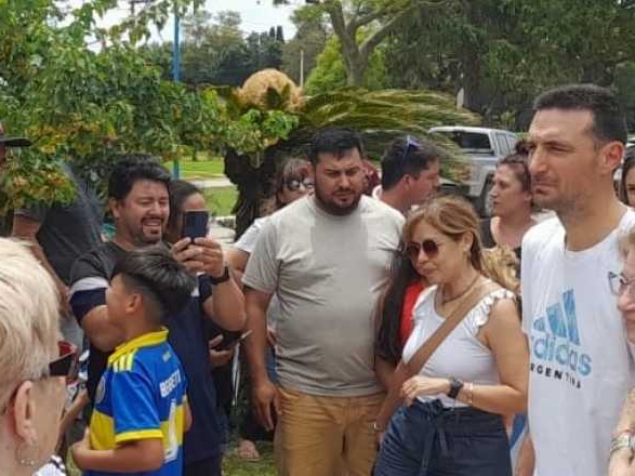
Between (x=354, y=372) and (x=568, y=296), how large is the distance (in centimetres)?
174

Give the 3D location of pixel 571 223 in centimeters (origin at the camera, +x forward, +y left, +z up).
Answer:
(310, -78, 5)

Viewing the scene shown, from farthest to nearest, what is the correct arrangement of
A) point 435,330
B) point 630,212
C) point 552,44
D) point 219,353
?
point 552,44
point 219,353
point 435,330
point 630,212

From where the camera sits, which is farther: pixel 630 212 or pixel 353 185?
pixel 353 185

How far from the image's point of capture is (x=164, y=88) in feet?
15.6

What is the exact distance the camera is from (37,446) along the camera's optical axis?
68.7 inches

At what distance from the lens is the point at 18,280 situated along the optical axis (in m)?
1.71

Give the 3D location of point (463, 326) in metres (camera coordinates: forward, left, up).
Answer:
(4.03, -0.59, -0.36)

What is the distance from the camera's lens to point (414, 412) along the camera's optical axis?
4.05 metres

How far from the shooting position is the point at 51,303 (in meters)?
1.78

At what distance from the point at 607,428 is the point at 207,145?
2.81 metres

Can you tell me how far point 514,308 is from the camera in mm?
3974

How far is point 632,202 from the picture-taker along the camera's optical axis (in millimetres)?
5141

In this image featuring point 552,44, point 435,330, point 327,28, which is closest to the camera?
point 435,330

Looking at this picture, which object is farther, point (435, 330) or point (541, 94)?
point (435, 330)

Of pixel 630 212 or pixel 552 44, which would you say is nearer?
pixel 630 212

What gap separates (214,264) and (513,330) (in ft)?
4.02

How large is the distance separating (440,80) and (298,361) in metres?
33.1

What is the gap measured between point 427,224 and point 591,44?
29.0 metres

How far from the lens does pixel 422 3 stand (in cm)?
3052

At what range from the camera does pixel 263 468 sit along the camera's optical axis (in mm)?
6155

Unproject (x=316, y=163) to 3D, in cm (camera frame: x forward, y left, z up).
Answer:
(492, 1, 37)

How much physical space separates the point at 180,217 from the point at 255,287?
671 millimetres
